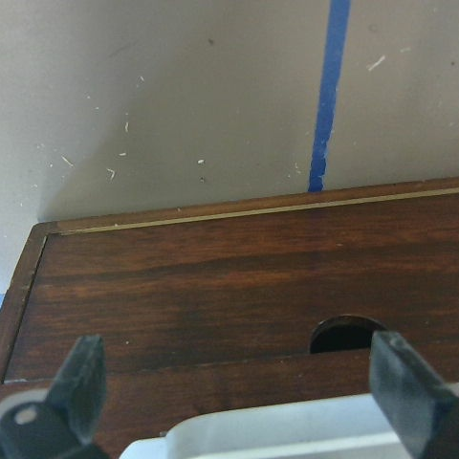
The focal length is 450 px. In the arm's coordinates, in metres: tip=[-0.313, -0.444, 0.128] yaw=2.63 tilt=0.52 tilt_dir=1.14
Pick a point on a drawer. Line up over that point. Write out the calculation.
Drawer: at (207, 287)
Where the gripper would land: (218, 145)
Error right in the picture ≈ -0.010 m
Error up in the picture ≈ -0.042 m
Picture right, in the arm's axes = (cos(yaw), sin(yaw)) = (cos(2.63), sin(2.63)) = (-0.872, 0.490)
Picture up, in the arm's axes = (-sin(yaw), cos(yaw)) = (-0.490, -0.872)
Move = error right × picture right + error up × picture up = -0.010 × (-0.872, 0.490) + (-0.042) × (-0.490, -0.872) = (0.029, 0.032) m
New position = tip + move = (-0.313, -0.444) + (0.029, 0.032) = (-0.284, -0.412) m
Distance to move = √(0.029² + 0.032²) = 0.043 m
Lined up before the move (within 0.02 m)? 0.043 ≥ 0.02, so no
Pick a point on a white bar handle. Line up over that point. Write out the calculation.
White bar handle: at (273, 430)
Where the gripper would land: (218, 145)
Error right in the picture ≈ 0.012 m
Error up in the picture ≈ -0.027 m
Picture right, in the arm's axes = (cos(yaw), sin(yaw)) = (cos(2.63), sin(2.63)) = (-0.872, 0.490)
Picture up, in the arm's axes = (-sin(yaw), cos(yaw)) = (-0.490, -0.872)
Move = error right × picture right + error up × picture up = 0.012 × (-0.872, 0.490) + (-0.027) × (-0.490, -0.872) = (0.003, 0.029) m
New position = tip + move = (-0.313, -0.444) + (0.003, 0.029) = (-0.310, -0.415) m
Distance to move = √(0.003² + 0.029²) = 0.029 m
Lined up before the move (within 0.02 m)? 0.029 ≥ 0.02, so no
